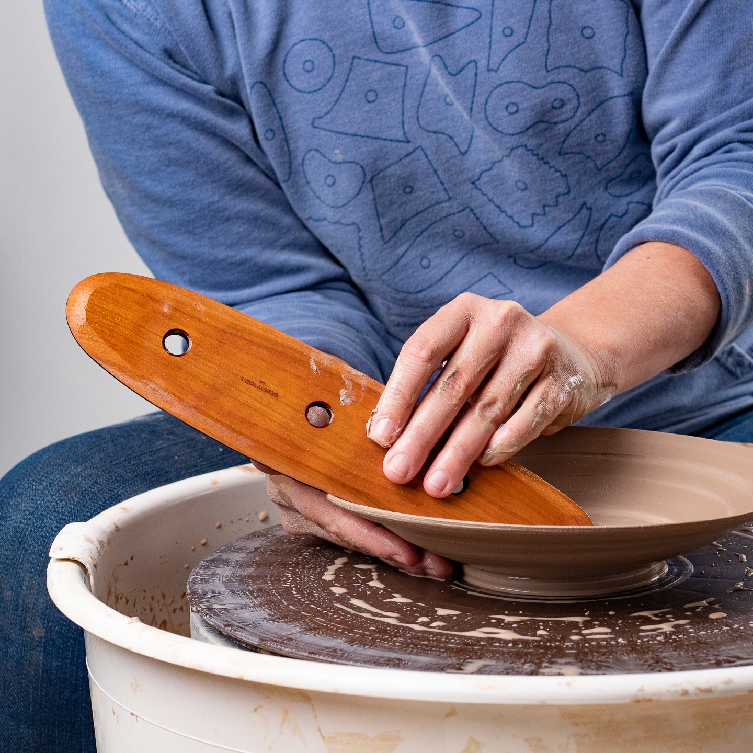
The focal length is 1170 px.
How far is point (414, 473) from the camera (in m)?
0.577
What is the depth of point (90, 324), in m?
0.561
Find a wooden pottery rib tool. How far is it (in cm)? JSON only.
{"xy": [277, 401], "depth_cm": 58.3}
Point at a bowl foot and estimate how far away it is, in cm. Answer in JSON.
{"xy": [566, 583], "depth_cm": 58.1}
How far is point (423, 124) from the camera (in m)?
0.865
